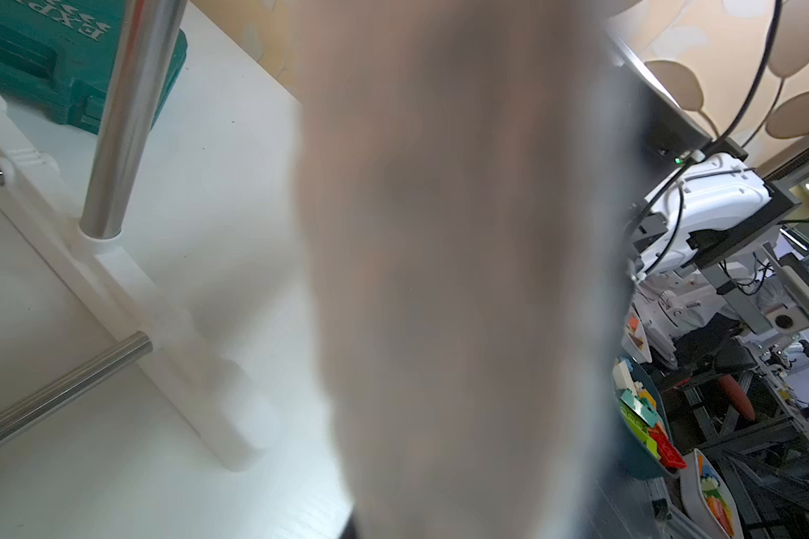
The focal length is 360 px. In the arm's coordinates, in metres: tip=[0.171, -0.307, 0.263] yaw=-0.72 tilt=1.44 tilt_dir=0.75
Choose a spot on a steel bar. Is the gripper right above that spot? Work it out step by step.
Steel bar: at (53, 396)
Spot straight below the gripper: below the picture
Offset right in the picture: about -0.116 m
Offset up in the picture: about 0.076 m
Picture right, in the arm's axes = (cos(yaw), sin(yaw)) = (cos(-0.72), sin(-0.72)) = (0.752, -0.659)
Picture up, in the arm's axes = (-sin(yaw), cos(yaw)) = (0.659, 0.752)
Move = offset right * picture right + offset up * picture up = -0.116 * (0.752, -0.659) + 0.076 * (0.659, 0.752) = (-0.037, 0.134) m
New position = tip + move = (0.171, -0.307) + (-0.037, 0.134) = (0.134, -0.173) m
Length of the move = sqrt((-0.037)^2 + 0.134^2) = 0.139 m
Lined up (within 0.02 m)? 0.139 >= 0.02, so no
